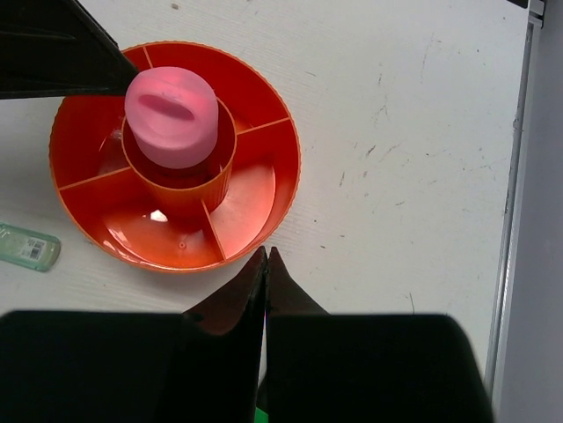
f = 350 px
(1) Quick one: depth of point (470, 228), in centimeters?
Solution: 36 centimeters.
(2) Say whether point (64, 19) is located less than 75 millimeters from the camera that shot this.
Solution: Nope.
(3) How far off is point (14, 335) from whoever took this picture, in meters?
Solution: 0.03 meters.
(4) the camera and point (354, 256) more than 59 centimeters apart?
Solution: Nope.
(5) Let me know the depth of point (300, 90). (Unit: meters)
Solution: 0.34 meters.
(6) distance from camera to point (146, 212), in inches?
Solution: 11 inches.
